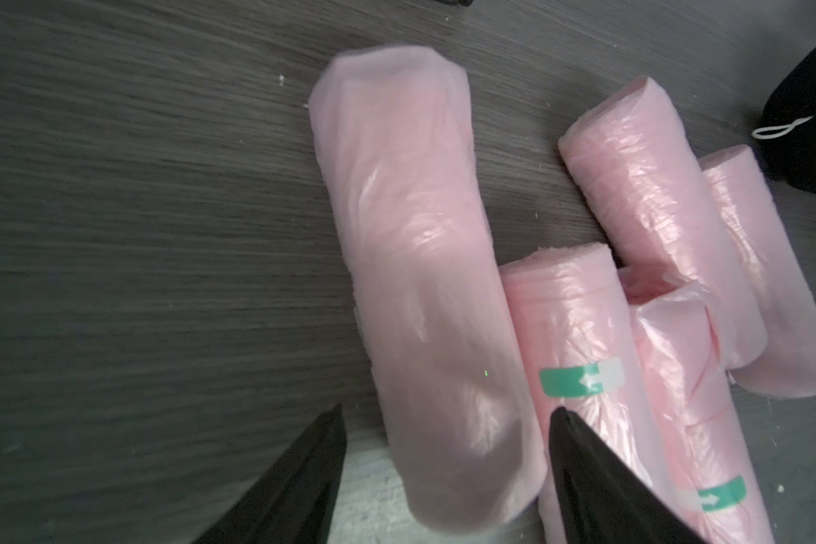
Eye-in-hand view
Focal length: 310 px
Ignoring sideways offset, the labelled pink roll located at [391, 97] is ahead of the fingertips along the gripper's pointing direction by 3.6 centimetres.
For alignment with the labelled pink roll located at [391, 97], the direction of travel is left.
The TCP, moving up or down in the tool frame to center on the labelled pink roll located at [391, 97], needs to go 8.5 centimetres up.
